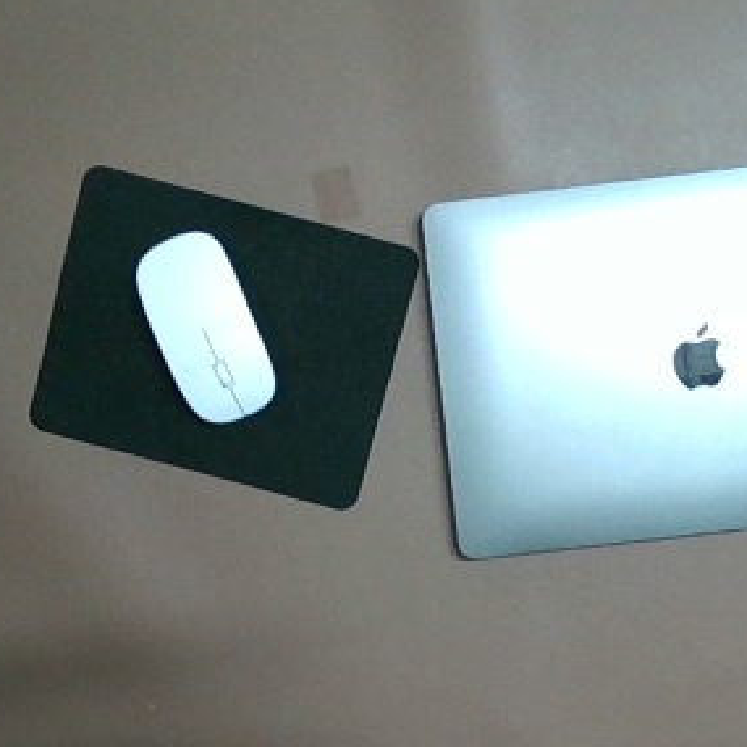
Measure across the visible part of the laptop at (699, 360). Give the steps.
Physical span ≈ 20.9 cm
Endpoints: (679, 177), (719, 531)
Span in the image = √((719 - 679)² + (531 - 177)²) = 356 px
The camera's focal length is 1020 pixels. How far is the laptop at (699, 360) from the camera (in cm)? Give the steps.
Distance from the camera = focal length · physical span / span in the image = 1020 · 20.9 / 356 = 59.9 cm
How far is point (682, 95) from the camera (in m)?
0.586
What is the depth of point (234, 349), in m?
0.590
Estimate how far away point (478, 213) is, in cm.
59.2
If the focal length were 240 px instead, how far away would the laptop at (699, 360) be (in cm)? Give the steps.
Distance from the camera = focal length · physical span / span in the image = 240 · 20.9 / 356 = 14.1 cm
